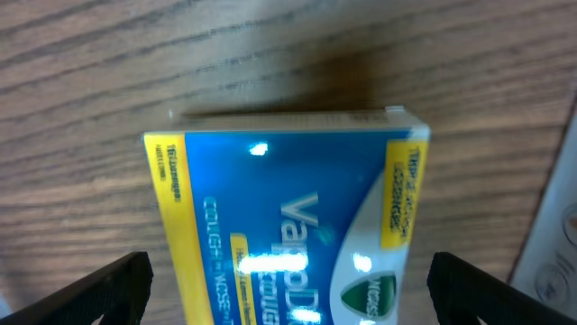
[INFO] pixel (517, 263) farther than pixel (388, 67) by: 3 centimeters
[INFO] pixel (563, 165) to pixel (384, 301) straight line: 8 centimeters
[INFO] pixel (139, 180) distance from lens: 12 centimeters
